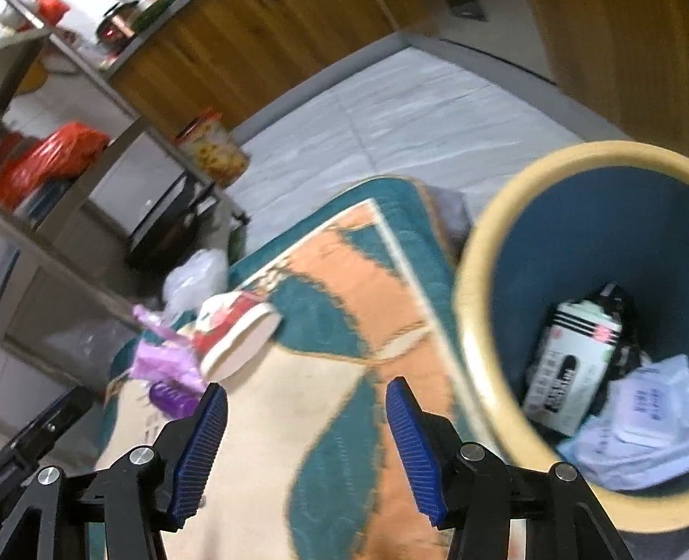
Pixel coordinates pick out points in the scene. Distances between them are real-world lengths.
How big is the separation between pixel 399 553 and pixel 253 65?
166.5cm

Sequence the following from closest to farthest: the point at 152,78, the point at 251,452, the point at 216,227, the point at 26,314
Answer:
the point at 251,452 → the point at 26,314 → the point at 216,227 → the point at 152,78

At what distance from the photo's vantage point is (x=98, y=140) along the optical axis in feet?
1.582

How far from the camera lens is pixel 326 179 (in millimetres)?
916

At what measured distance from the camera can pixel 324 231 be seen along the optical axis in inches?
13.60

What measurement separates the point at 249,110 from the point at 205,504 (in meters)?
1.616

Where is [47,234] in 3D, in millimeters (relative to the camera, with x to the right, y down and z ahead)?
(-422, -77, 345)

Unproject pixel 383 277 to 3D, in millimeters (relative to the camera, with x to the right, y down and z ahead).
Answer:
(32, -2, 274)

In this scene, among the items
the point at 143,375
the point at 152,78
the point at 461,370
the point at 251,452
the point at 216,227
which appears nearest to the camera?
the point at 461,370

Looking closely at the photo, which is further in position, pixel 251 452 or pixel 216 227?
pixel 216 227

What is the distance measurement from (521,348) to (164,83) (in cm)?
170.5

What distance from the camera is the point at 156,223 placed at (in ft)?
2.647

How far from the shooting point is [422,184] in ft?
1.218

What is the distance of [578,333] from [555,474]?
0.269 meters

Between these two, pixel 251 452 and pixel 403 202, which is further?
pixel 403 202

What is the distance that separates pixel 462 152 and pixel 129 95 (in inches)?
60.04

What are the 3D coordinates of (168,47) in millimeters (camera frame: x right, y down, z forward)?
(-752, -1083, 1112)

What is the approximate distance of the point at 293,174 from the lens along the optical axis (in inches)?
41.21

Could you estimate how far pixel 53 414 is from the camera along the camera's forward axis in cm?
13.7

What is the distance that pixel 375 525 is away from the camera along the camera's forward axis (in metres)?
0.161

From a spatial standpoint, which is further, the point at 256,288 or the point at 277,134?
the point at 277,134

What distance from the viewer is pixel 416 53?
121.4cm

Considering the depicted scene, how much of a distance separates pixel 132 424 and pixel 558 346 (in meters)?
0.503
